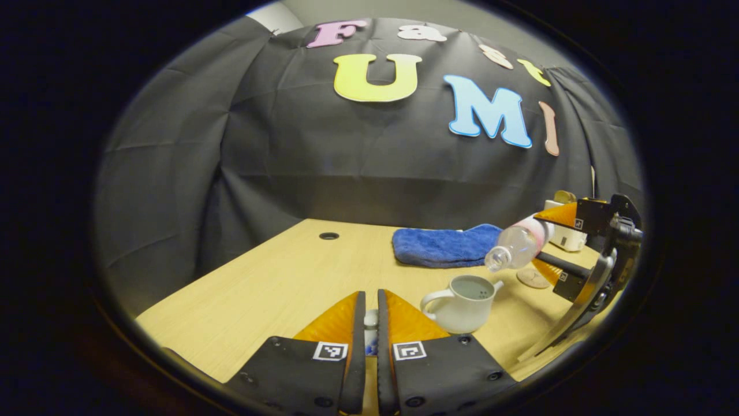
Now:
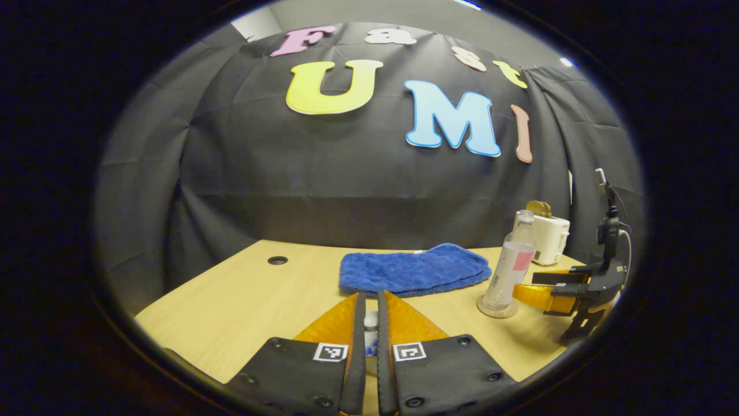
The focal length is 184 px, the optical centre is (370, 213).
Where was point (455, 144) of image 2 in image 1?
[492, 135]
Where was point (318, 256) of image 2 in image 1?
[369, 231]
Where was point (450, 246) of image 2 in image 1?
[489, 226]
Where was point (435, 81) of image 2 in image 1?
[470, 77]
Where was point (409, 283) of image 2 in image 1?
[460, 253]
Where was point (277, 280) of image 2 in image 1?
[332, 253]
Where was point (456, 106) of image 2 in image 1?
[491, 100]
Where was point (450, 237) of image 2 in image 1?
[489, 219]
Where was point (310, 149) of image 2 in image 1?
[361, 133]
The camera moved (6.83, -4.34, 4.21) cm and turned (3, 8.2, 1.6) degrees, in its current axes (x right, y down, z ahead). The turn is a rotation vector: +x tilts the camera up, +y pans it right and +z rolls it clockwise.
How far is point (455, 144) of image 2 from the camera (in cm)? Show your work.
Match in image 1: (492, 135)
Lens distortion: too large to triangulate
Depth ≈ 55.8 cm
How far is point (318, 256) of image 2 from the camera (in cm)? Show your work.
Match in image 1: (369, 231)
Lens distortion: too large to triangulate
Depth ≈ 51.8 cm
